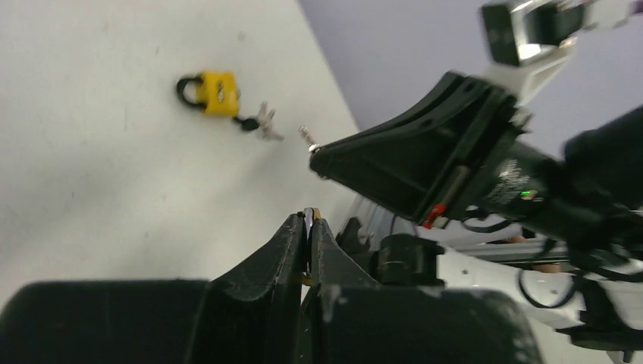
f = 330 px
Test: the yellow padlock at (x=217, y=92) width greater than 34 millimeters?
yes
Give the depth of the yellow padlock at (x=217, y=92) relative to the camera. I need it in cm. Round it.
Close to 34 centimeters.
